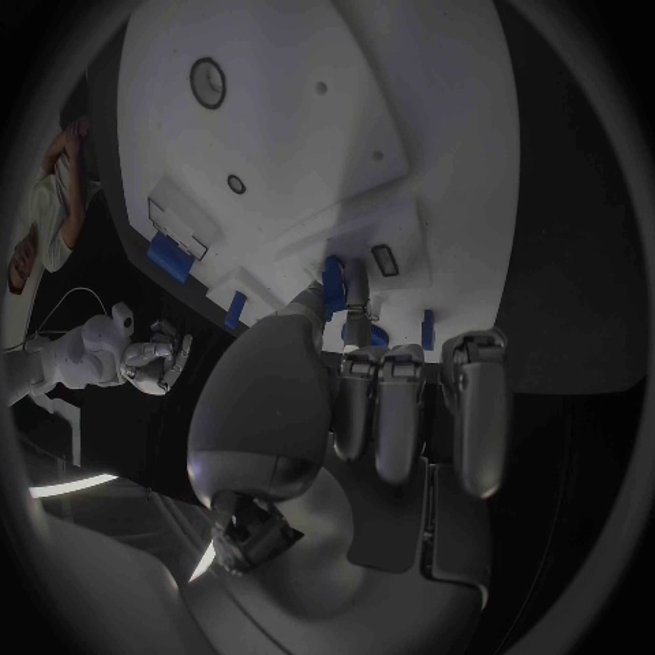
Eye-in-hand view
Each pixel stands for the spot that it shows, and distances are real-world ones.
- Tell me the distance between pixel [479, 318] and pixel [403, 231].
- 10.4 cm.
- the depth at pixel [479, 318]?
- 12.8 cm.
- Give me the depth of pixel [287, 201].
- 9.4 cm.
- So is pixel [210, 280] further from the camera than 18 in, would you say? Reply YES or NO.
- NO.
